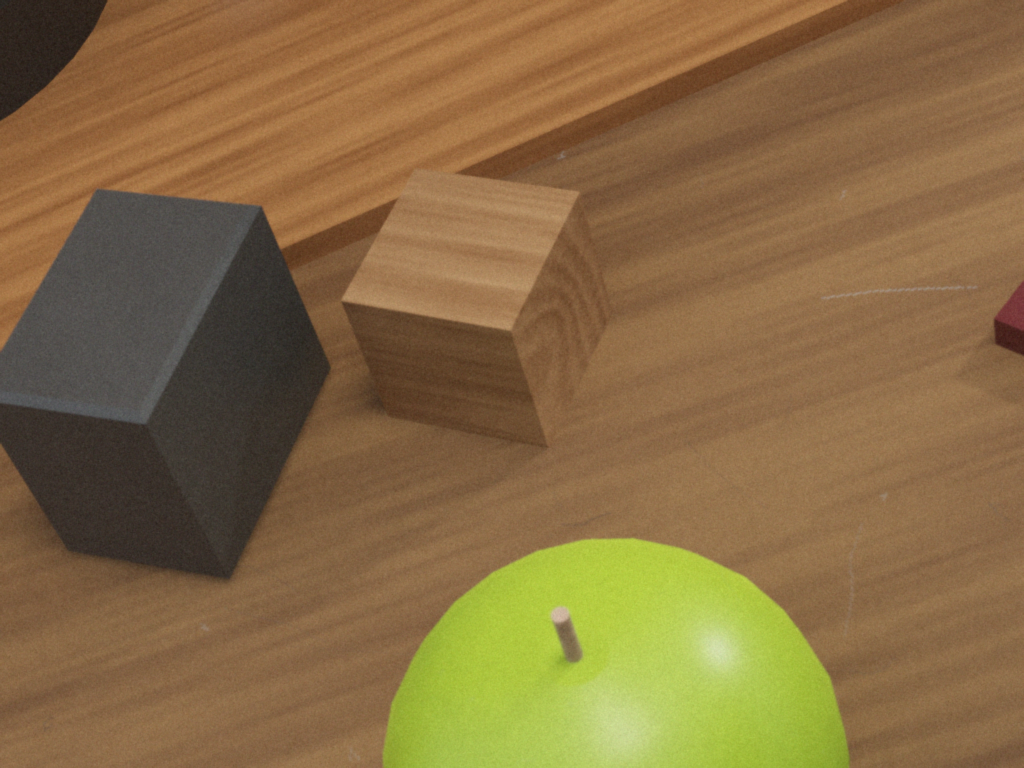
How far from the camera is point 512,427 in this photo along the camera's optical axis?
408 mm

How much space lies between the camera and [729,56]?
458 mm

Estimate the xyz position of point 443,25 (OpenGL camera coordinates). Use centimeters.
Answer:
(-1.5, 7.8, -48.2)

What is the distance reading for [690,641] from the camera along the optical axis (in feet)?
0.997

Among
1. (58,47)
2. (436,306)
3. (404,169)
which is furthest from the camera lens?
(58,47)

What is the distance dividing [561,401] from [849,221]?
69 mm

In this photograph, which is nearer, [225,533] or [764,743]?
[764,743]

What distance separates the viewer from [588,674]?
0.987ft

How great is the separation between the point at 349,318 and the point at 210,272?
0.028 meters

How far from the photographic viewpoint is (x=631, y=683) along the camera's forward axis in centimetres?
29.9

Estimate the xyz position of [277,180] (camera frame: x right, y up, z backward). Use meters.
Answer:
(-0.049, 0.042, -0.462)

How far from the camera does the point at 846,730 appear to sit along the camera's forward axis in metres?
0.359

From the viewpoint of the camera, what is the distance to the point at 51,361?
381mm

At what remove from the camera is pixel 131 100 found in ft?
1.602

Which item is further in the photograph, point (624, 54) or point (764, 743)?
point (624, 54)

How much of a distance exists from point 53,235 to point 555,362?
0.406 ft

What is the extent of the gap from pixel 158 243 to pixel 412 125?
0.282 feet
